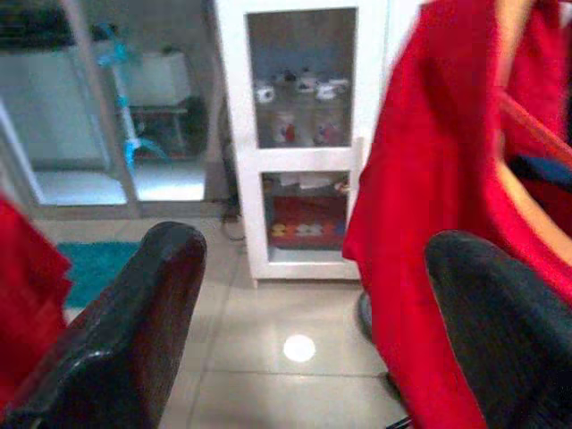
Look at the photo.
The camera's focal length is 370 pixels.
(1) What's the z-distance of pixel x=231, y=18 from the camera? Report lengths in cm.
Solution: Looking through the camera, pixel x=231, y=18 is about 74.6 cm away.
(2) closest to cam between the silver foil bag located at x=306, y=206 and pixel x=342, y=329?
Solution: I'd need a view that shows the silver foil bag, and this one doesn't.
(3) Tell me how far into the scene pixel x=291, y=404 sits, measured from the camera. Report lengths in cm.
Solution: The distance between the lens and pixel x=291, y=404 is 81.9 cm.
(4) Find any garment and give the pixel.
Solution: x=429, y=197
